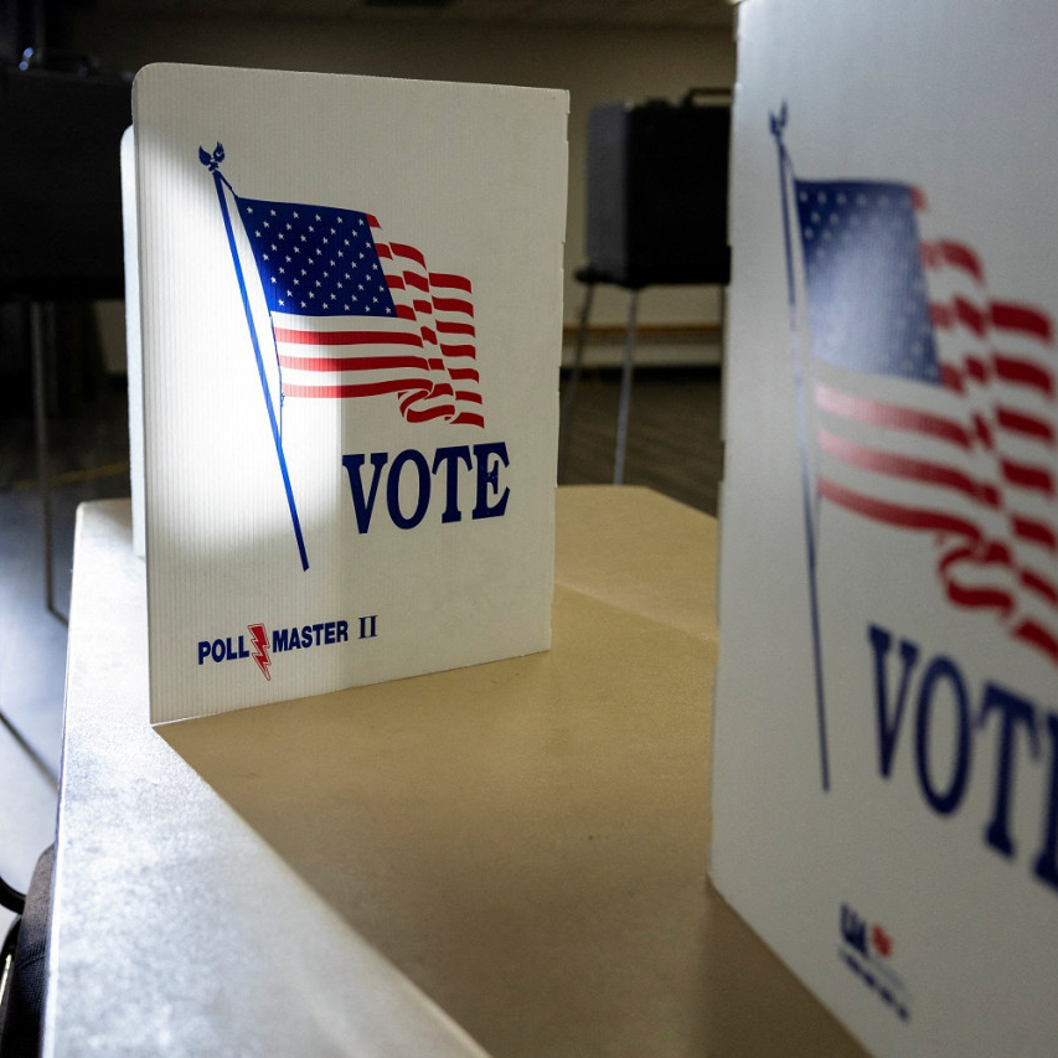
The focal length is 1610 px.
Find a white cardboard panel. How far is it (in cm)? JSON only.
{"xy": [264, 442], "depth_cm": 120.6}
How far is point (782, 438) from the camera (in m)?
0.929
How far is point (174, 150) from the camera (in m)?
1.151
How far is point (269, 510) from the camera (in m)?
1.216
